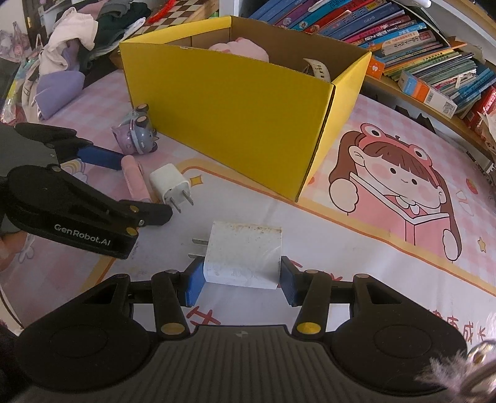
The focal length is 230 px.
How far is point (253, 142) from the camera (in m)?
0.189
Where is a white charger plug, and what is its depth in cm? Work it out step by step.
Location: (171, 186)
Edges: (158, 197), (187, 179)
Apparent span = √((187 − 158)² + (197 − 179)²) = 34 px
Real span ≈ 2.9 cm
Depth = focal length × real span / apparent span = 230 × 2.9 / 34 = 19.6 cm
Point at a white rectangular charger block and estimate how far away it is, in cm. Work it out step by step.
Location: (243, 254)
Edges: (206, 251), (280, 258)
Apparent span = √((280 − 206)² + (258 − 251)²) = 74 px
Real span ≈ 4.5 cm
Depth = focal length × real span / apparent span = 230 × 4.5 / 74 = 14.0 cm
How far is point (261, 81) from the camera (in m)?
0.142
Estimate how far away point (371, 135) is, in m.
0.297
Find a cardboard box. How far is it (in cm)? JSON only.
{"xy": [269, 121], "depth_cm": 16.3}
